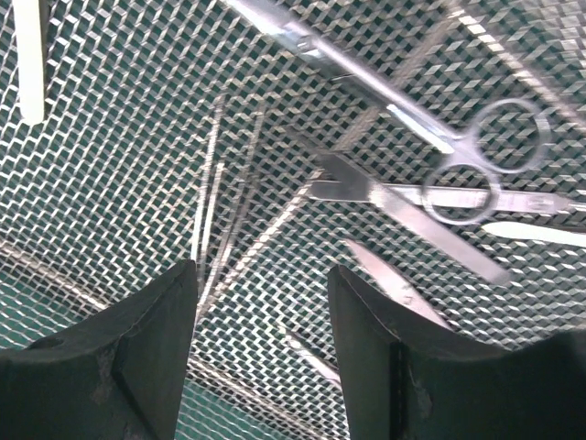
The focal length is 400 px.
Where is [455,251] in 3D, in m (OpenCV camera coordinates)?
(0.072, 0.014, 0.180)

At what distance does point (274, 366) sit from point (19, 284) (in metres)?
0.145

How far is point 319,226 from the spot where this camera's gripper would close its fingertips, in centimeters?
4.5

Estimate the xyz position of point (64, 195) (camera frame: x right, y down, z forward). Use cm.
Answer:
(-10.8, -1.1, 18.1)

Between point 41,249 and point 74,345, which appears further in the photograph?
point 41,249

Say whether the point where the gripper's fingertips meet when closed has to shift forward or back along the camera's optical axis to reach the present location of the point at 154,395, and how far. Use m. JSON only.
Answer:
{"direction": "back", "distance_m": 0.058}

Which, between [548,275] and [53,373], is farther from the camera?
[548,275]

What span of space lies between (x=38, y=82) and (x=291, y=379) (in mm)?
191

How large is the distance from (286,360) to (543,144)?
0.520ft

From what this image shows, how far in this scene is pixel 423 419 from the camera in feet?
0.204

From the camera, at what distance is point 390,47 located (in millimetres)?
149

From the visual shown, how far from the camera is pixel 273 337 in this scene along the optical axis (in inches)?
8.28

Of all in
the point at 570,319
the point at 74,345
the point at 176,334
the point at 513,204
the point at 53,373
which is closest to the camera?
the point at 53,373

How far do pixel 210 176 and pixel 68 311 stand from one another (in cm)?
11.7

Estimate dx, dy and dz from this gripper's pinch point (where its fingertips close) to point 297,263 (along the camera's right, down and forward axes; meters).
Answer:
(0.014, 0.001, 0.043)

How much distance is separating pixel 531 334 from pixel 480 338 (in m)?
0.024

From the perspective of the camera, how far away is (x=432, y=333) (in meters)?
0.083

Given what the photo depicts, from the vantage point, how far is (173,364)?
10.8cm

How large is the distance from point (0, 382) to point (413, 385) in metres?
0.057

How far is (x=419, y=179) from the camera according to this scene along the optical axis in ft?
0.559

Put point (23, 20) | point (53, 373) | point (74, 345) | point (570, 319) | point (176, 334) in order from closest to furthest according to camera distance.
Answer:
point (53, 373) → point (74, 345) → point (176, 334) → point (23, 20) → point (570, 319)

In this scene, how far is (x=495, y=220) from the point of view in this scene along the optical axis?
0.575ft

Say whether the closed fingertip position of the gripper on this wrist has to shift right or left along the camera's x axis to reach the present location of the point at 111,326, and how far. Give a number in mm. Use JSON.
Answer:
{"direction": "left", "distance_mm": 27}

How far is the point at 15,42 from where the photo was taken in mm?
154

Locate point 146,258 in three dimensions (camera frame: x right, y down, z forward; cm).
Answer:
(-7.4, 2.0, 19.6)

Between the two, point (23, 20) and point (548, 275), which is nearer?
point (23, 20)

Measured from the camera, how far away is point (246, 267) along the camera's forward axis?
0.193 metres
